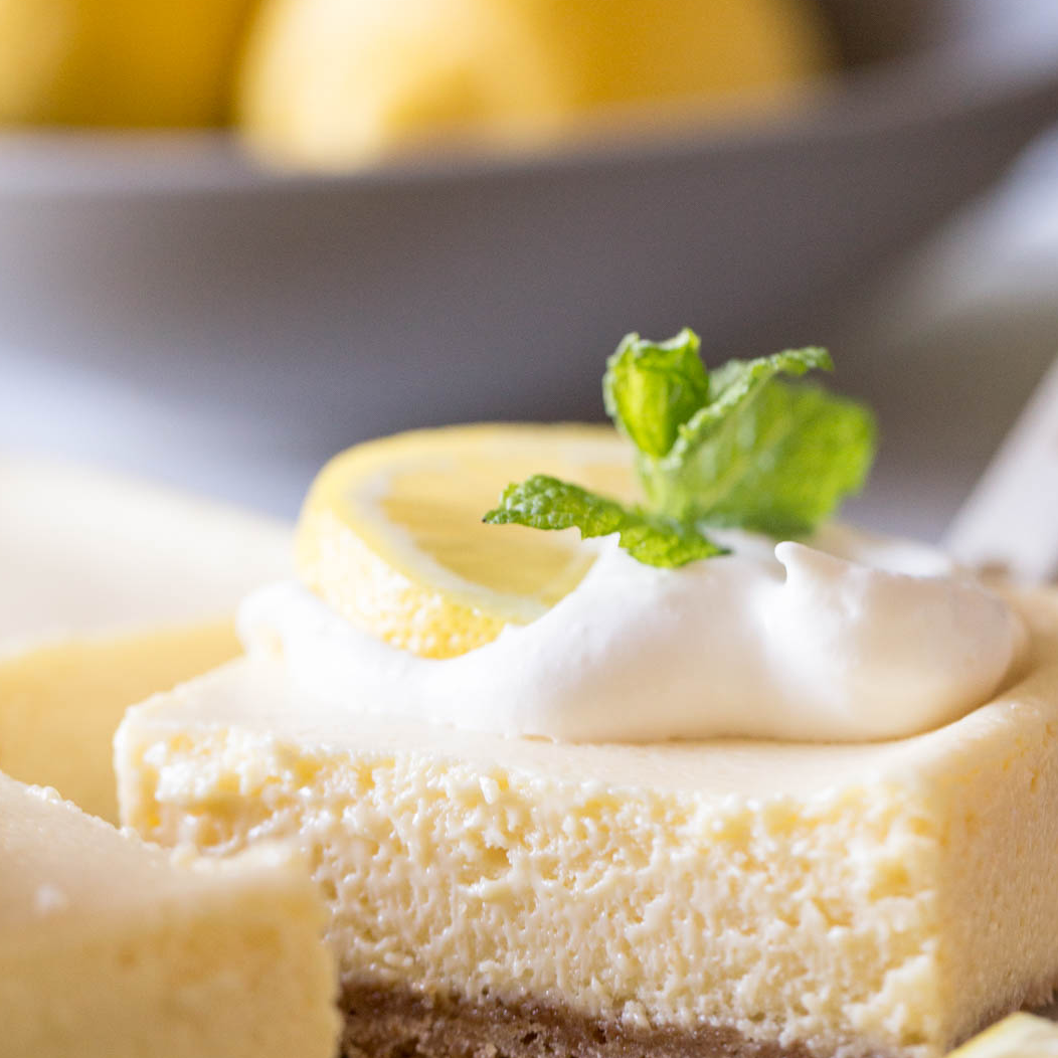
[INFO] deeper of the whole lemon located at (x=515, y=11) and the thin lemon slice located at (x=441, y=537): the whole lemon
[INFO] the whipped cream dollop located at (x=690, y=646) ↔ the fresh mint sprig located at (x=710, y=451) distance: 2 cm
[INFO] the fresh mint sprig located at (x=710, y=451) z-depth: 27 cm
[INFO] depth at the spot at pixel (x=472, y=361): 38 cm
